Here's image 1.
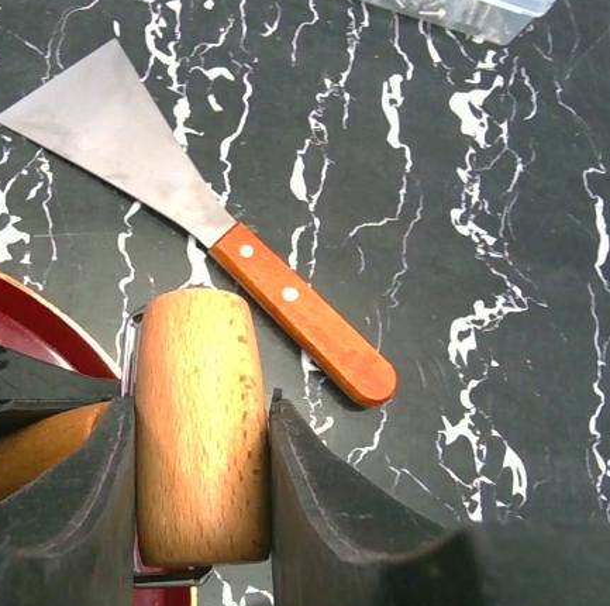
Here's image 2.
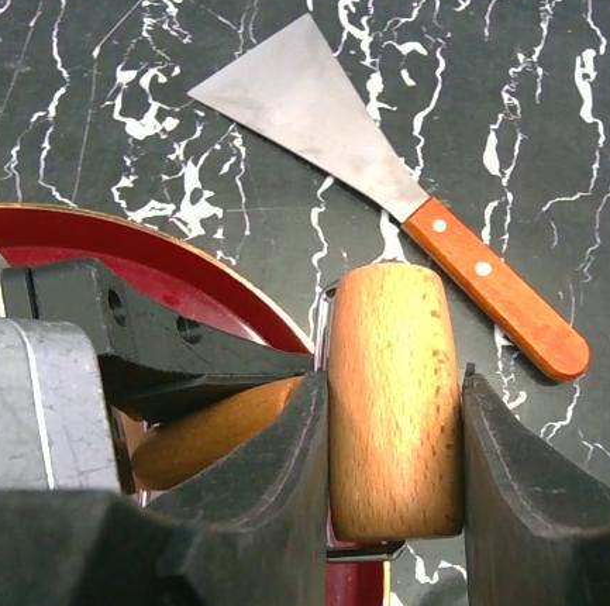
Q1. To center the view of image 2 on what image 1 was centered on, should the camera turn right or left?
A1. right

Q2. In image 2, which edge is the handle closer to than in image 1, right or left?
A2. right

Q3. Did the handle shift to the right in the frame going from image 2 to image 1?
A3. no

